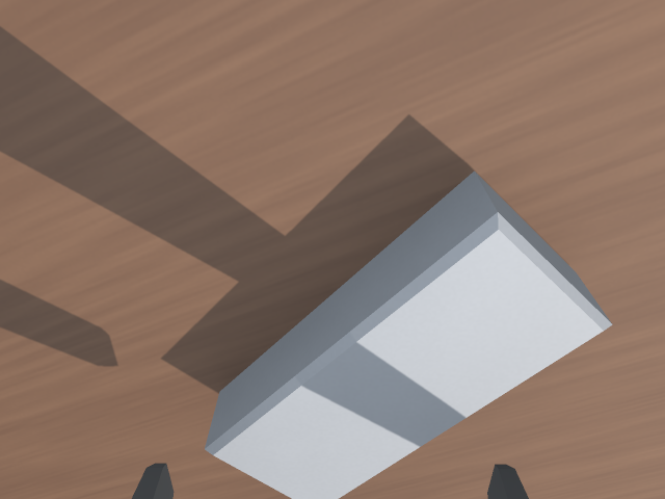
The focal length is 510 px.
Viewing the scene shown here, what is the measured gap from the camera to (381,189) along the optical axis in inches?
3.59

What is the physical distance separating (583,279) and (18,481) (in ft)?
0.489

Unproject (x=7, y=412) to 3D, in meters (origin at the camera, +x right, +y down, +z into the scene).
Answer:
(-0.078, 0.039, 0.123)

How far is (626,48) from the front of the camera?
7.8cm

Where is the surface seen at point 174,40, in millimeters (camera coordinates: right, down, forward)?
(-24, -32, 79)

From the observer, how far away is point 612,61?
0.079 meters

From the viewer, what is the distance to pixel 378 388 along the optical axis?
0.300ft

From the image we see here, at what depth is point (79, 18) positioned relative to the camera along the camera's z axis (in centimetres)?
7.7

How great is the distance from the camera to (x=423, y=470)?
0.132 metres

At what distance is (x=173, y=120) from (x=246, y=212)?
0.066ft

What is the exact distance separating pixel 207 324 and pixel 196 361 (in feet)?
0.036

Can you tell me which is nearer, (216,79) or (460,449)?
(216,79)

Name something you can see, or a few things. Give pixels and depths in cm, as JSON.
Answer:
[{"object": "block", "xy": [405, 349], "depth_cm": 8.6}]

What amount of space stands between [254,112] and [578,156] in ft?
0.181

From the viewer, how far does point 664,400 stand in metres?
0.118

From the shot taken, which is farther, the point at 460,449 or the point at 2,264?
the point at 460,449

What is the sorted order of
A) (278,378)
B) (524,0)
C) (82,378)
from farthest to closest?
1. (82,378)
2. (278,378)
3. (524,0)

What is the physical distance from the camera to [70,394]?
119mm
